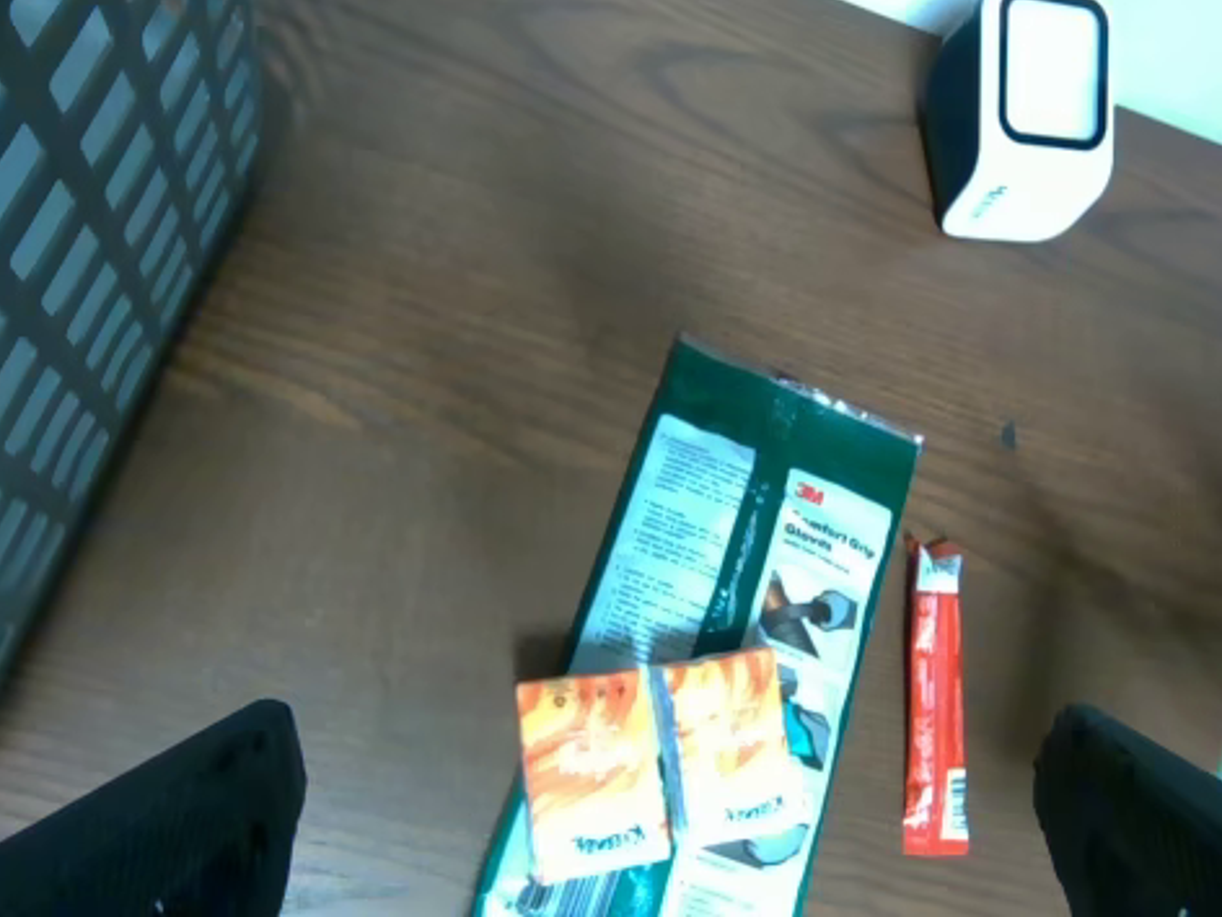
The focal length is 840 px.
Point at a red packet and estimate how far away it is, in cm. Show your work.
Location: (935, 770)
Opposite edges: (935, 545), (935, 856)
Apparent span = 856 - 545 = 311 px
True span ~ 14.7 cm
Distance from the camera = focal length * true span / apparent span = 840 * 14.7 / 311 = 39.7 cm
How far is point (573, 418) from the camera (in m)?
0.412
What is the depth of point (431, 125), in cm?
43.8
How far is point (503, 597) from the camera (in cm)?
38.0
